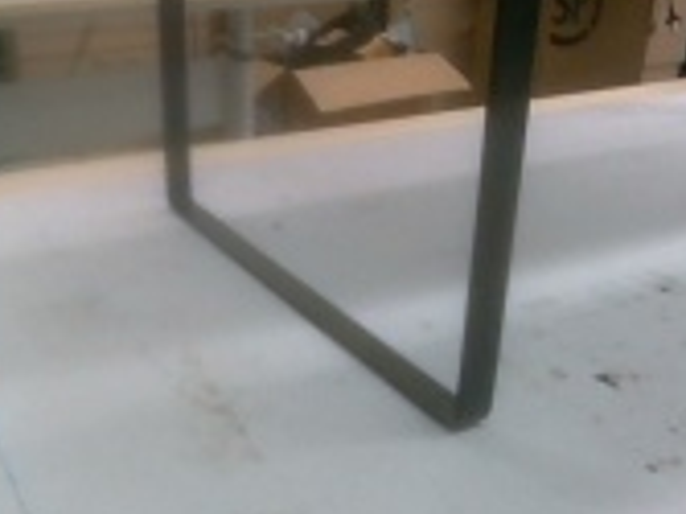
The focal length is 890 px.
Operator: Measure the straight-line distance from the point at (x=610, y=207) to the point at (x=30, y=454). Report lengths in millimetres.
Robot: 286 mm
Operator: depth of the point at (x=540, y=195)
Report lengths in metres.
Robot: 0.43 m
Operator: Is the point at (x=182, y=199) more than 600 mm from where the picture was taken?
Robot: no
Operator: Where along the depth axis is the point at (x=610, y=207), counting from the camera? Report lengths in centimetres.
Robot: 42 cm
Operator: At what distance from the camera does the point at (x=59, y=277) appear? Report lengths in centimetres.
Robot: 32 cm
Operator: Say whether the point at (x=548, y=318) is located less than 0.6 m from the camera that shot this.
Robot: yes
